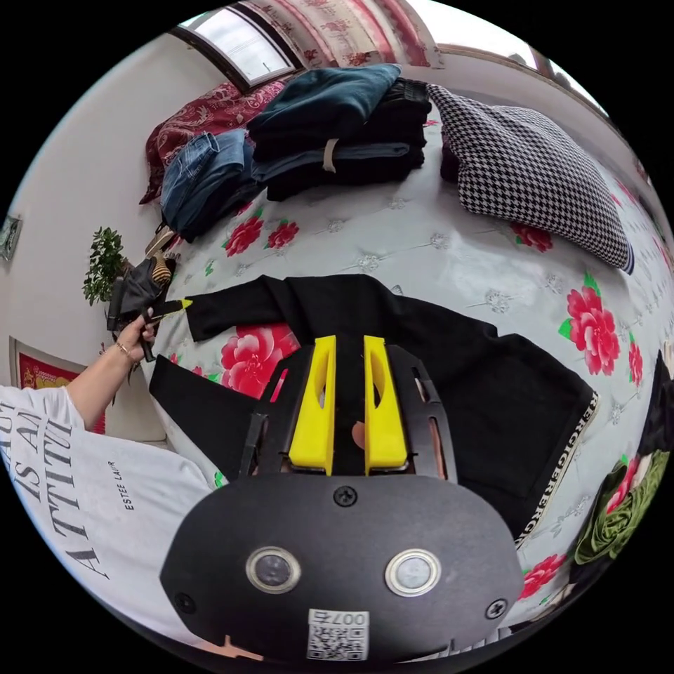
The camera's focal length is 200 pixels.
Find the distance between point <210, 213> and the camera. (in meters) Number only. 0.52
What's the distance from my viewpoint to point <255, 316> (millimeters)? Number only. 328
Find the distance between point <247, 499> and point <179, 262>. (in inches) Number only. 37
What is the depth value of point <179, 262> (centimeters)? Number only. 63
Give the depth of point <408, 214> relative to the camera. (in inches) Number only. 11
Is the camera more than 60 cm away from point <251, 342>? no
